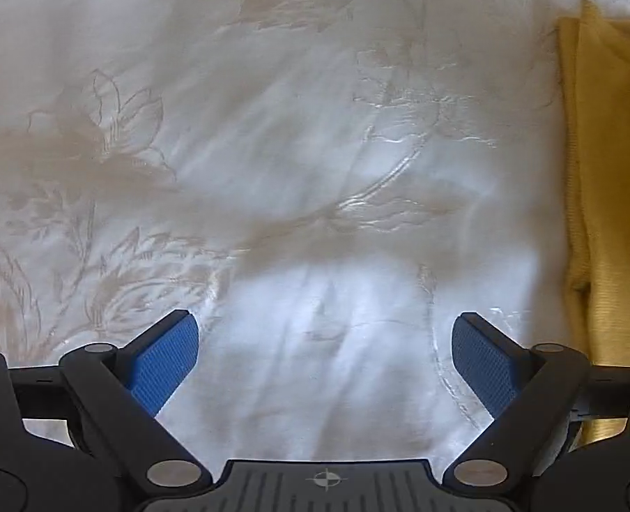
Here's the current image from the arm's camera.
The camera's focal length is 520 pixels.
Which of these is closer to the viewer: the spot at pixel x=605, y=47 or the spot at pixel x=254, y=354?
Answer: the spot at pixel x=254, y=354
Give me the range from the camera to the spot at pixel x=359, y=60.
Answer: 21.6 centimetres
Please tell me the depth of the spot at pixel x=211, y=205 as seen from the camera.
Answer: 19.7 centimetres
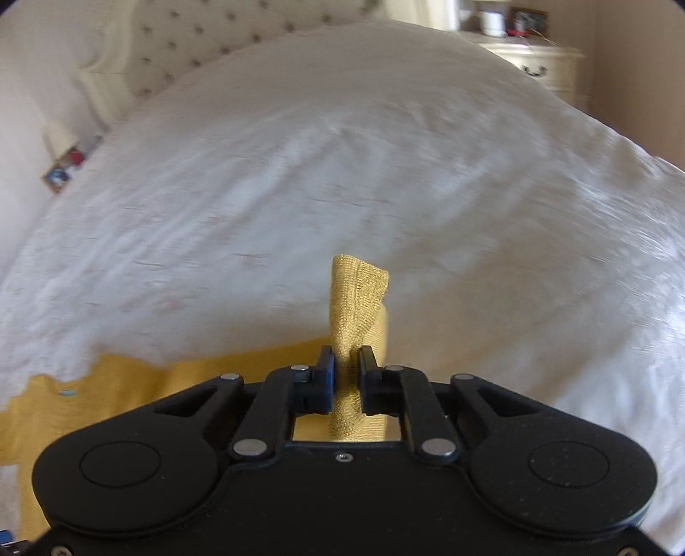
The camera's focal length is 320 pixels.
Which of these is closer to the viewer: the spot at pixel x=334, y=143 or the spot at pixel x=476, y=313?
Answer: the spot at pixel x=476, y=313
Give me the range from the camera to the spot at pixel x=424, y=351.
Answer: 22.3 centimetres
Please tell me the depth of the spot at pixel x=362, y=48 as seen from the camera.
Answer: 77.8 centimetres
